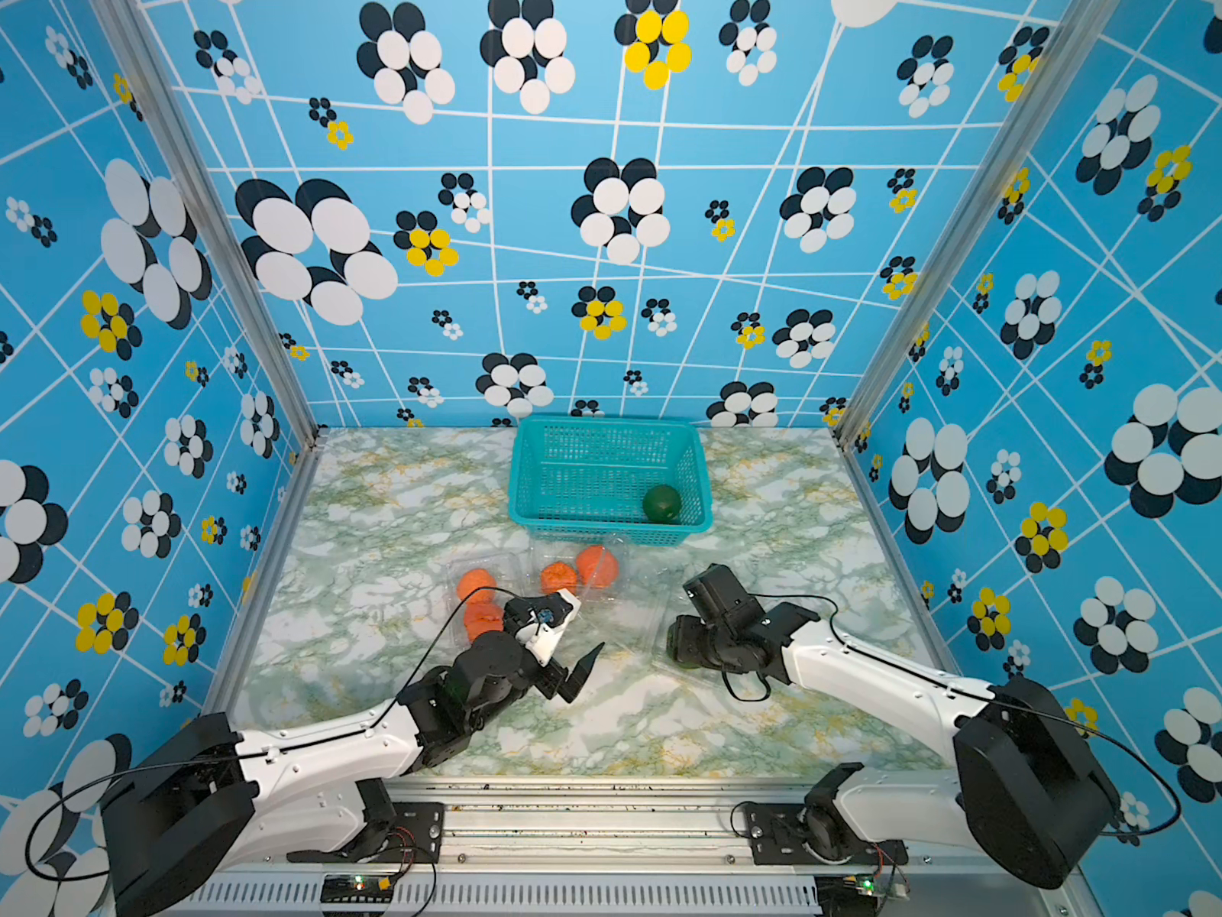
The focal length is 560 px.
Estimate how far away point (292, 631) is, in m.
0.947
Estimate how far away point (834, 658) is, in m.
0.556
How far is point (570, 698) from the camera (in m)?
0.725
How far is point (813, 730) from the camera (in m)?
0.839
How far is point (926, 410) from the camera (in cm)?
101.4
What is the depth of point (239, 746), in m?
0.463
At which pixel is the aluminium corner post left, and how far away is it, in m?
(131, 32), 0.701 m
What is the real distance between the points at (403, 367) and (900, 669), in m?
0.969
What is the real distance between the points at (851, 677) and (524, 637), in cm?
36.5
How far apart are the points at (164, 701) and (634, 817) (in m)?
0.695
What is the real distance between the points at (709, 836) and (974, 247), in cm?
98.5
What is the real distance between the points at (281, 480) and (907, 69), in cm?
124.9
